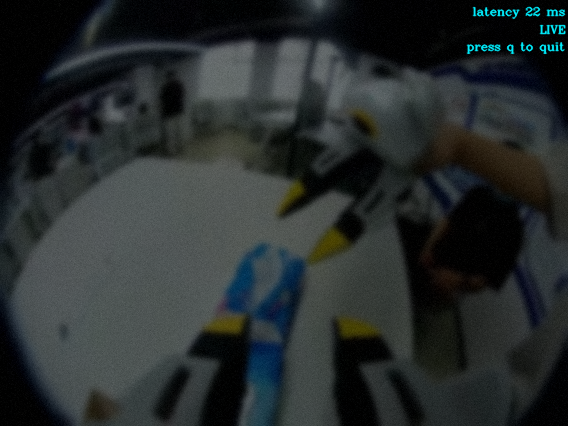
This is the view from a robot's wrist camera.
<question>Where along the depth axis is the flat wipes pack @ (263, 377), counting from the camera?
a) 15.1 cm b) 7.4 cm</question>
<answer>a</answer>
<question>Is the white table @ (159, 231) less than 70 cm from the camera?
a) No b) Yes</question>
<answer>b</answer>
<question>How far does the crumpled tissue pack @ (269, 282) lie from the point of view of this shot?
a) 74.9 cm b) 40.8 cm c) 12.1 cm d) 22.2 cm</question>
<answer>d</answer>
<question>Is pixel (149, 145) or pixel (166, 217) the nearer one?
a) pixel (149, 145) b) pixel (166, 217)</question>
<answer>b</answer>
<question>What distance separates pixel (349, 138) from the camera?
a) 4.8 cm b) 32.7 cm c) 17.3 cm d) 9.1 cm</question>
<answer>c</answer>
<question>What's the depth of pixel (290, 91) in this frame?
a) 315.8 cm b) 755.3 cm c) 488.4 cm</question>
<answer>a</answer>
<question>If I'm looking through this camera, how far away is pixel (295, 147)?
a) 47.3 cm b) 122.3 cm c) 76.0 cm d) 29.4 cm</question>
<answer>c</answer>
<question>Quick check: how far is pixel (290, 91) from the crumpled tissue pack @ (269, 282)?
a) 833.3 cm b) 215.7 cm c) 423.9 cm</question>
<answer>c</answer>
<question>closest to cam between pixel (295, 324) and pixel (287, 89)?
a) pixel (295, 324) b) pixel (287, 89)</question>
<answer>a</answer>
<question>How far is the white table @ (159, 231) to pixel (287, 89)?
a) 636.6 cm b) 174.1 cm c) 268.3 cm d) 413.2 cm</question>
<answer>d</answer>
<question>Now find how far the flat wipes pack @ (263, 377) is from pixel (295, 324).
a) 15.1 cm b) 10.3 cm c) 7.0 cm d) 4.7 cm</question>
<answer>b</answer>
